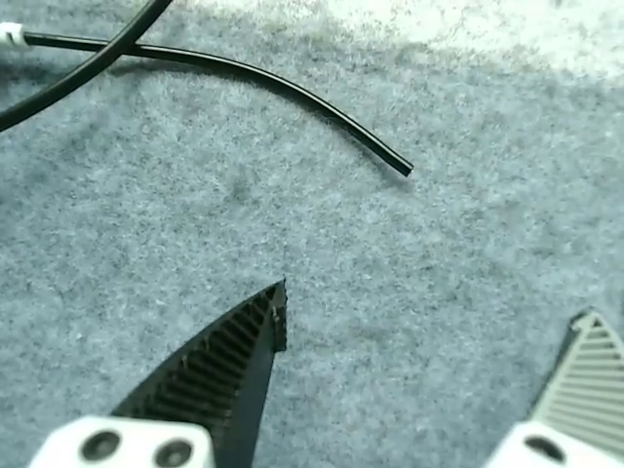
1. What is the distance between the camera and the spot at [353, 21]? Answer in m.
The depth is 0.140 meters.
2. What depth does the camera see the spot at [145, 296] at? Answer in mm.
Approximately 145 millimeters.
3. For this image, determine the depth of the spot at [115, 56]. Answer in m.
That's 0.133 meters.
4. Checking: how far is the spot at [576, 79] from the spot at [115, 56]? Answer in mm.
Best guess: 142 millimeters.
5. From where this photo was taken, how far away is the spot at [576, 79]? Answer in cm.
It's about 13.7 centimeters away.
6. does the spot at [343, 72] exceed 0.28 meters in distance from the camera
nope
